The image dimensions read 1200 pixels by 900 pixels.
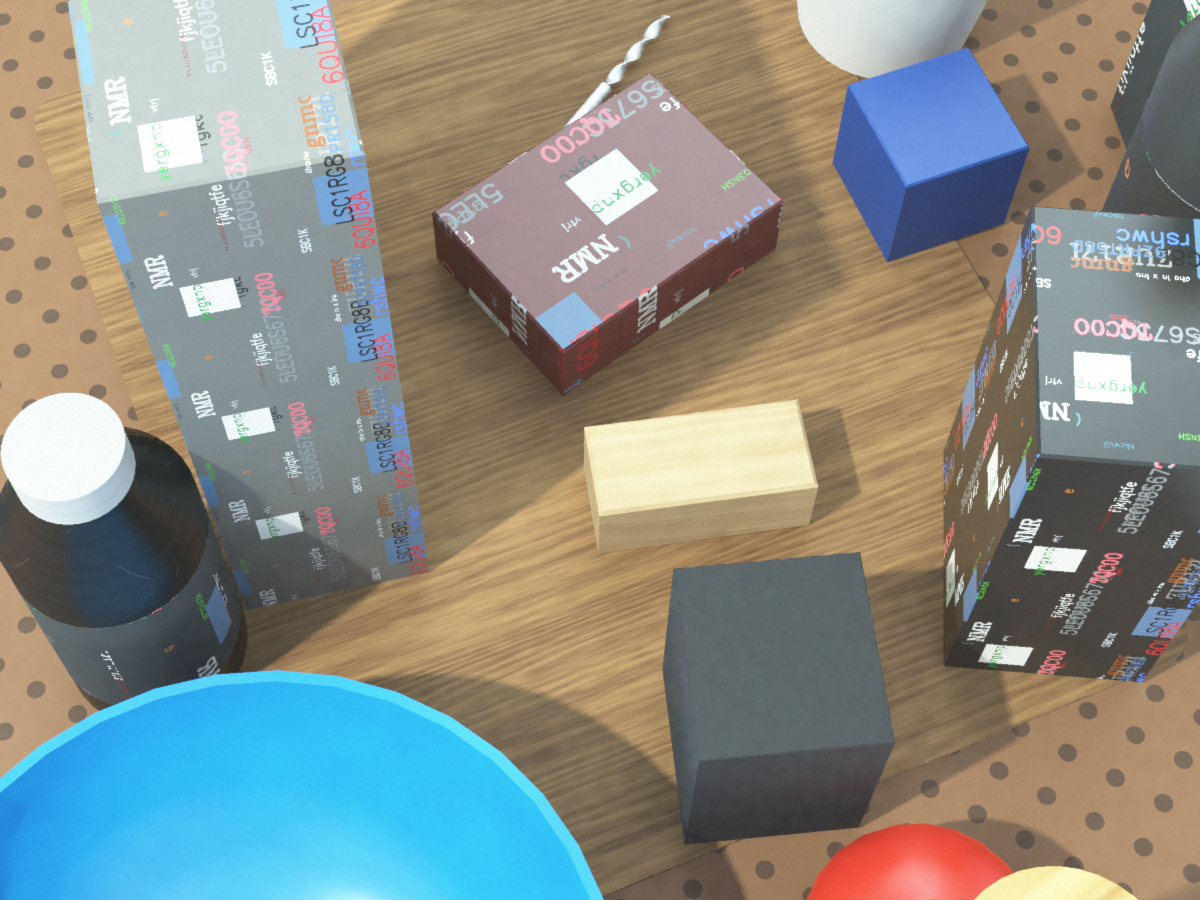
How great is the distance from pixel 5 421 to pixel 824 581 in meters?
0.27

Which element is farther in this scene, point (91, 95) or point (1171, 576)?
point (1171, 576)

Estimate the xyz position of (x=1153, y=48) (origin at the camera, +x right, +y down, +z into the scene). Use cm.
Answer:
(18.2, -13.2, 64.5)

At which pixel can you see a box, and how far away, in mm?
(606, 231), 628 mm

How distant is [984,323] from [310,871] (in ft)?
0.92

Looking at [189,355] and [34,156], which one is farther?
[34,156]

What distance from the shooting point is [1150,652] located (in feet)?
1.86

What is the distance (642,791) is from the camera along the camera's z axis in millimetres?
571

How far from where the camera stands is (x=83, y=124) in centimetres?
68.0

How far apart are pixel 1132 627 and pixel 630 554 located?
0.15m

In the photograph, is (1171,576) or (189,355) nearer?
(189,355)

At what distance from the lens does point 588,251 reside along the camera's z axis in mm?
624

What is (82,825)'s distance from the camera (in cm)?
52.7

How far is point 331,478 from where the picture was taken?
53.5 cm

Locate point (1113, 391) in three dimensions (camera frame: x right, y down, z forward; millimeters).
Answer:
(125, -14, 478)

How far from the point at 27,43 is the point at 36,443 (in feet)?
0.88

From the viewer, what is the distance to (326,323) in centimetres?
46.7

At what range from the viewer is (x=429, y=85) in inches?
27.17
